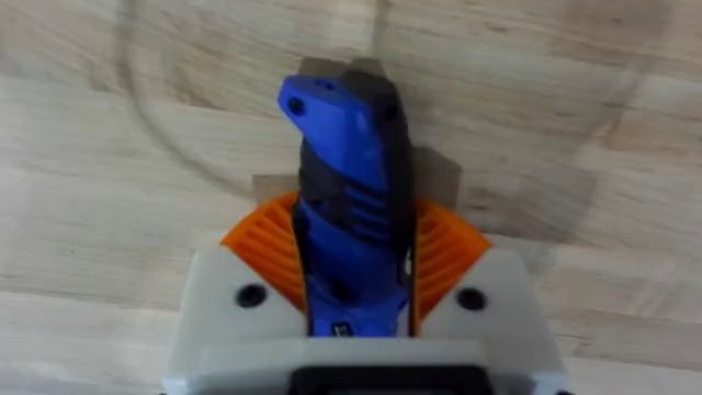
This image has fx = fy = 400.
From where the picture was taken, pixel <281, 26> is about 16 centimeters away.
From where the picture was taken, pixel <263, 42> is about 16 centimeters away.
From where the picture was taken, pixel <207, 114> is about 18 centimeters away.
From where the picture was taken, pixel <652, 105> is about 17 centimeters away.
